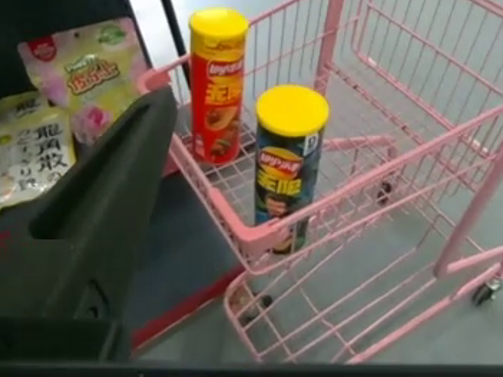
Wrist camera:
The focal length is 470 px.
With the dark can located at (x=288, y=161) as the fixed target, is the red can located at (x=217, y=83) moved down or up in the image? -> down
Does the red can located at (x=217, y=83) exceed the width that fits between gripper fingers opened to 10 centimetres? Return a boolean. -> false
